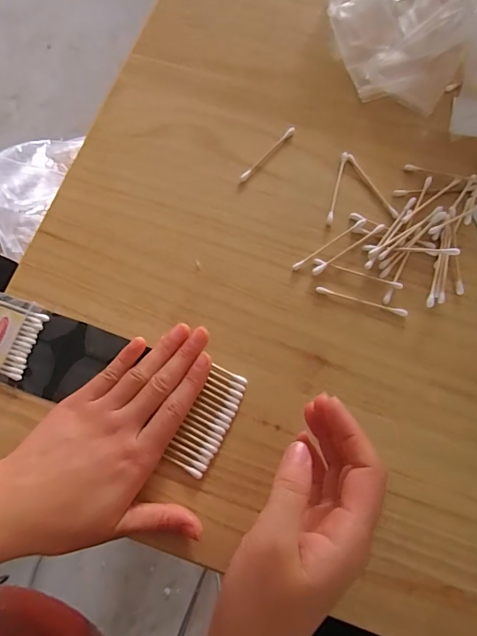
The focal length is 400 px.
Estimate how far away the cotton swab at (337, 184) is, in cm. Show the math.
Opposite edges: (346, 152), (327, 226)
True span ~ 6.4 cm
Span in pixels = sqrt((346 - 327)**2 + (226 - 152)**2) = 76 px
Depth = focal length * true span / span in pixels = 400 * 6.4 / 76 = 33.7 cm
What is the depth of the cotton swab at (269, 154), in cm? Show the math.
Opposite edges: (239, 183), (295, 128)
True span ~ 6.7 cm
Span in pixels = sqrt((295 - 239)**2 + (183 - 128)**2) = 78 px
Depth = focal length * true span / span in pixels = 400 * 6.7 / 78 = 34.4 cm
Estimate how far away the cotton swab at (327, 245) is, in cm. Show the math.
Opposite edges: (292, 270), (365, 219)
True span ~ 7.2 cm
Span in pixels = sqrt((365 - 292)**2 + (270 - 219)**2) = 89 px
Depth = focal length * true span / span in pixels = 400 * 7.2 / 89 = 32.4 cm
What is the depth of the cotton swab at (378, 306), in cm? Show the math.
Opposite edges: (314, 289), (408, 314)
True span ~ 7.4 cm
Span in pixels = sqrt((408 - 314)**2 + (314 - 289)**2) = 97 px
Depth = focal length * true span / span in pixels = 400 * 7.4 / 97 = 30.5 cm
